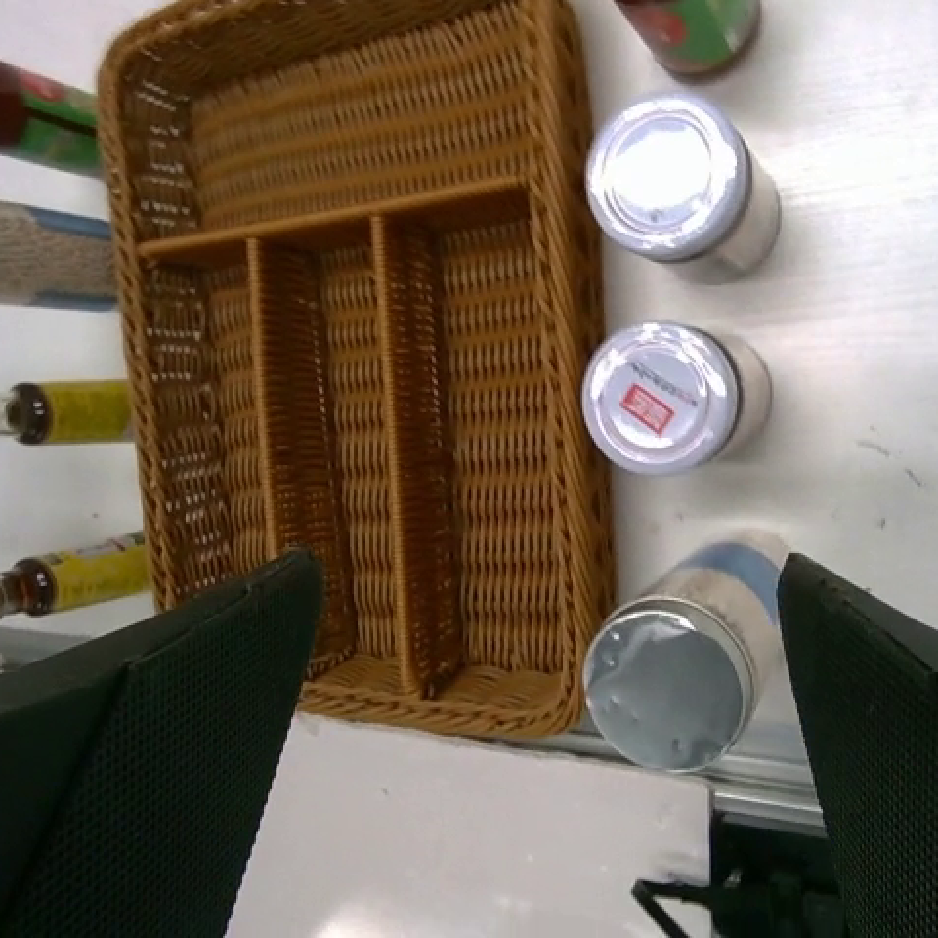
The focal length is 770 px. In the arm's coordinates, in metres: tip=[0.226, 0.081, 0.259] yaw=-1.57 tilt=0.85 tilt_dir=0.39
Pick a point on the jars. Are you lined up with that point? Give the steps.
Jars: pixel (669, 397)
Spot straight below the gripper: (771, 460)
Offset right in the image ≈ -0.024 m
Offset up in the image ≈ 0.031 m
Image right, in the arm's axes = (cos(yaw), sin(yaw)) = (cos(-1.57), sin(-1.57)) = (0.001, -1.000)
Image up, in the arm's axes = (-sin(yaw), cos(yaw)) = (1.000, 0.001)
Move = offset right · image right + offset up · image up = -0.024 · (0.001, -1.000) + 0.031 · (1.000, 0.001) = (0.031, 0.024) m
New position = tip + move = (0.226, 0.081) + (0.031, 0.024) = (0.257, 0.105) m
Length of the move = √(0.031² + 0.024²) = 0.039 m
Lined up (within 0.02 m)? 0.039 ≥ 0.02, so no
